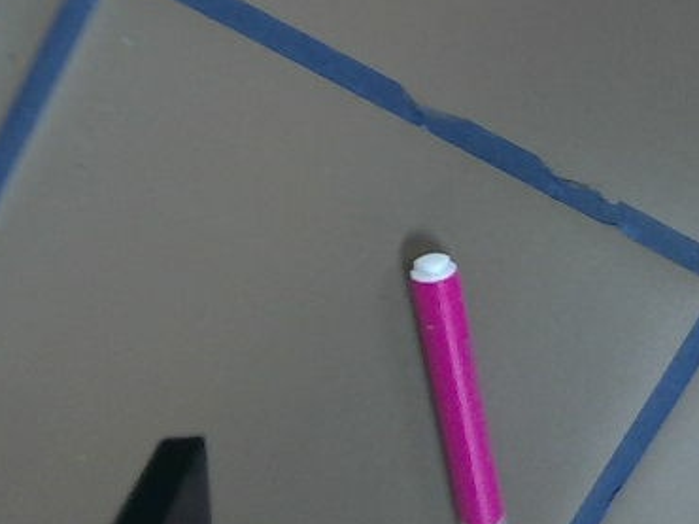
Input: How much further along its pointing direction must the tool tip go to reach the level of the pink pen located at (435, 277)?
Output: about 13.2 cm
